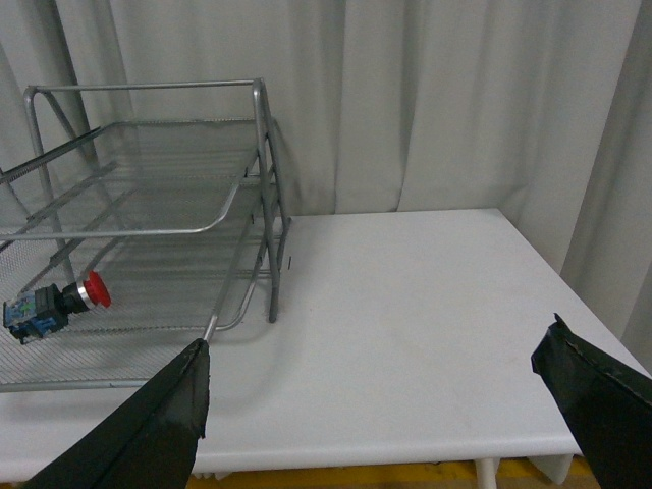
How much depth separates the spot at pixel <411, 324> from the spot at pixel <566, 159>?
That's about 133 millimetres.

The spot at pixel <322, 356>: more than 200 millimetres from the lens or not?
Yes.

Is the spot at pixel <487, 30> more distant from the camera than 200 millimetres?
Yes.

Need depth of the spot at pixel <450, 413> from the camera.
About 386 millimetres from the camera.

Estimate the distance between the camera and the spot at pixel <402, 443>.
It's 362 millimetres away.

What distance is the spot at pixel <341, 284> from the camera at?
About 573 millimetres from the camera.

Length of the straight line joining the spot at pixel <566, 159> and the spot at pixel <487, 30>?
Straight line: 233 millimetres.

